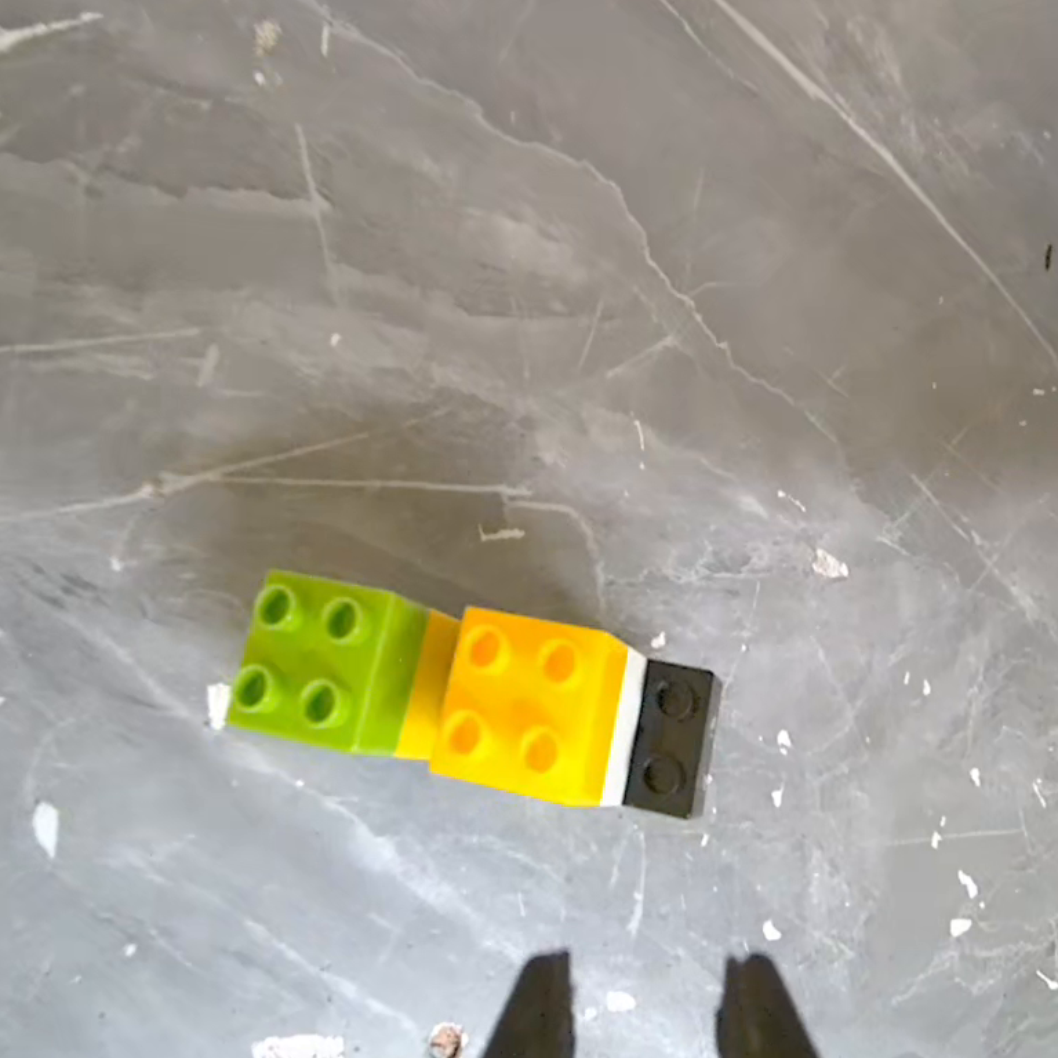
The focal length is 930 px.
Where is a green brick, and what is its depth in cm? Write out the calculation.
Pixel: (328, 655)
Opposite edges: (245, 644), (412, 682)
Size in pixels = √((412 - 245)² + (682 - 644)²) = 171 px
Physical size ≈ 3.5 cm
Distance from the camera = focal length × physical size / size in pixels = 930 × 3.5 / 171 = 19.0 cm
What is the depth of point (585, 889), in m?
0.269
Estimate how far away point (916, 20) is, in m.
0.387
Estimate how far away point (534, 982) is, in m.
0.086
